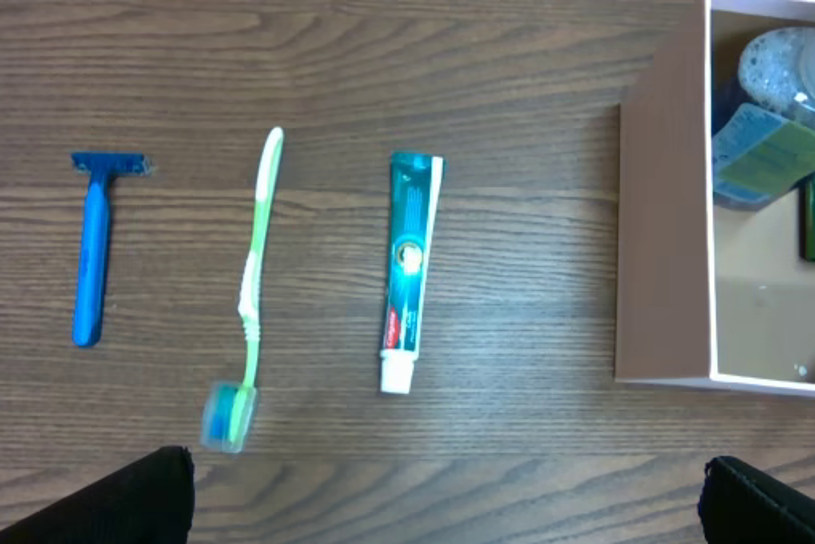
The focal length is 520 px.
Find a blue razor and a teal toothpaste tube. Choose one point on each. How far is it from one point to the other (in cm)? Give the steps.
Blue razor: pixel (109, 165), depth ≈ 30.0 cm
Teal toothpaste tube: pixel (414, 167), depth ≈ 31.7 cm
Difference in the image plane ≈ 17.7 cm
Depth difference = 31.7 − 30.0 = 1.7 cm
Distance = √(difference in the image plane² + depth difference²) = √(17.7² + 1.7²) = 17.8 cm
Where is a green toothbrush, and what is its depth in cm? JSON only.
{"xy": [230, 405], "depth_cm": 27.8}
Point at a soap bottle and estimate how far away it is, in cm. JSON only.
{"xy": [809, 109], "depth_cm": 23.4}
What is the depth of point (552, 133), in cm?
33.6
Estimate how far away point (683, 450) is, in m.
0.30
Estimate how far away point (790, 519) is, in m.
0.07
